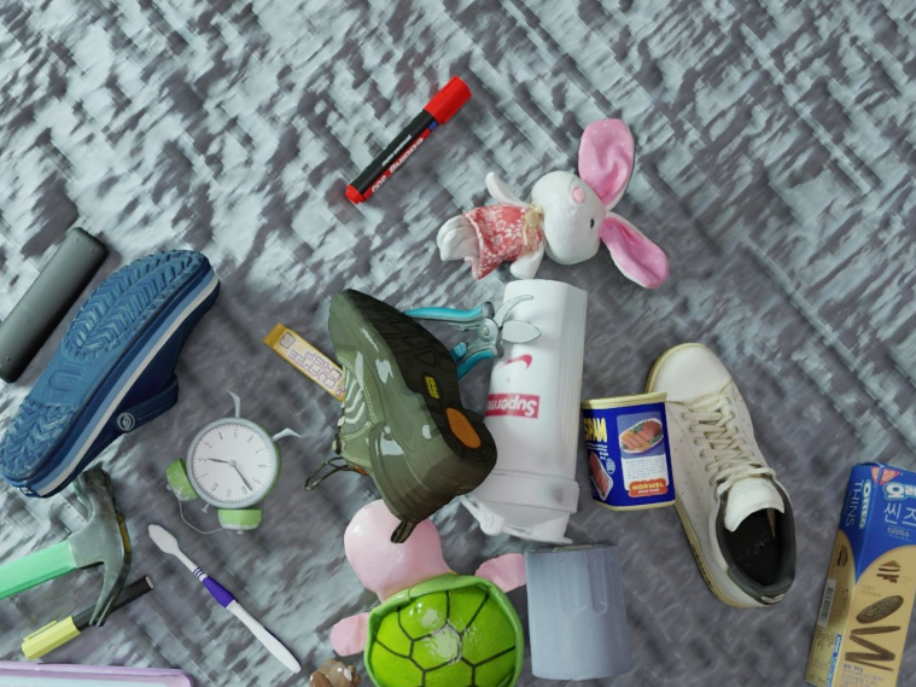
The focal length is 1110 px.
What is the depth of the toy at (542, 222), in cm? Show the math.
Edge pixels: (439, 252), (665, 252)
Real span parallel to the image plane ~ 19.7 cm
Span in the image = 665 - 439 = 226 px
Distance from the camera = focal length * real span / span in the image = 1110 * 19.7 / 226 = 96.8 cm
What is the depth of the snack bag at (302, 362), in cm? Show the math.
Edge pixels: (269, 332), (344, 391)
Real span parallel to the image plane ~ 8.6 cm
Span in the image = sqrt((344 - 269)**2 + (391 - 332)**2) = 95 px
Distance from the camera = focal length * real span / span in the image = 1110 * 8.6 / 95 = 100.5 cm
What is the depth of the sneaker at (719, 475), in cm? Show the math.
Edge pixels: (674, 345), (772, 605)
Real span parallel to the image plane ~ 23.9 cm
Span in the image = sqrt((772 - 674)**2 + (605 - 345)**2) = 278 px
Distance from the camera = focal length * real span / span in the image = 1110 * 23.9 / 278 = 95.4 cm
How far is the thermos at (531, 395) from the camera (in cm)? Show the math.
Edge pixels: (563, 281), (513, 536)
Real span parallel to the image plane ~ 22.5 cm
Span in the image = sqrt((563 - 513)**2 + (536 - 281)**2) = 260 px
Distance from the camera = focal length * real span / span in the image = 1110 * 22.5 / 260 = 96.1 cm
